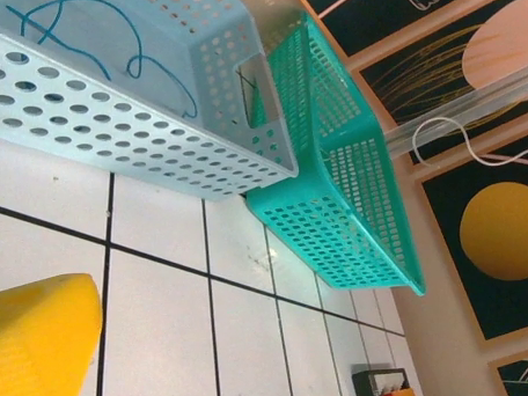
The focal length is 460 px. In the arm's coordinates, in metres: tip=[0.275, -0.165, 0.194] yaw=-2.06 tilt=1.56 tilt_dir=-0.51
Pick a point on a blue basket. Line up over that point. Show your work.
Blue basket: pixel (123, 129)
Where the gripper would land: left of the picture
Offset right in the picture ≈ -0.015 m, after correcting for the viewing angle (in raw pixels, the point is right of the landing spot)
Offset up in the picture ≈ 0.171 m
Picture right, in the arm's axes = (cos(yaw), sin(yaw)) = (cos(-2.06), sin(-2.06)) = (-0.470, -0.883)
Picture up, in the arm's axes = (-sin(yaw), cos(yaw)) = (0.883, -0.470)
Move = offset right × picture right + offset up × picture up = -0.015 × (-0.470, -0.883) + 0.171 × (0.883, -0.470) = (0.158, -0.067) m
New position = tip + move = (0.275, -0.165) + (0.158, -0.067) = (0.433, -0.232) m
Distance to move = √(0.158² + (-0.067)²) = 0.172 m
Lined up before the move (within 0.02 m)? 0.172 ≥ 0.02, so no
